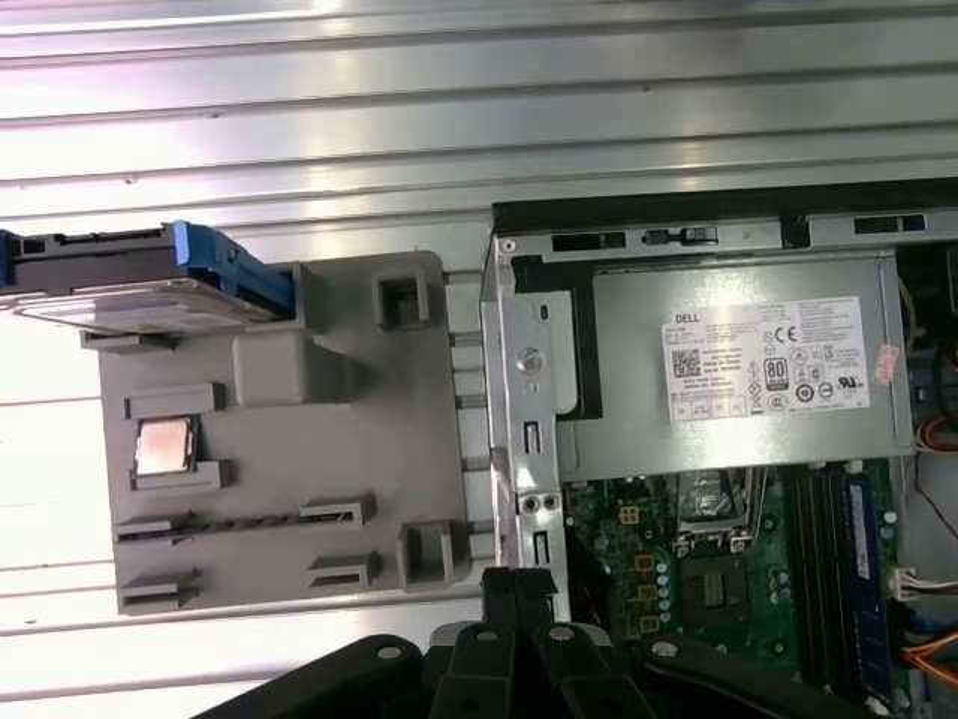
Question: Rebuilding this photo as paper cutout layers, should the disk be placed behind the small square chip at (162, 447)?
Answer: No.

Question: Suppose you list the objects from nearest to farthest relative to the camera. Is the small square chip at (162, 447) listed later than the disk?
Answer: Yes.

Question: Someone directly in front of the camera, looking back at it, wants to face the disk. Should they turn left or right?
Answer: Right.

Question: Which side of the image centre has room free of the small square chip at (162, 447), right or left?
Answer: Right.

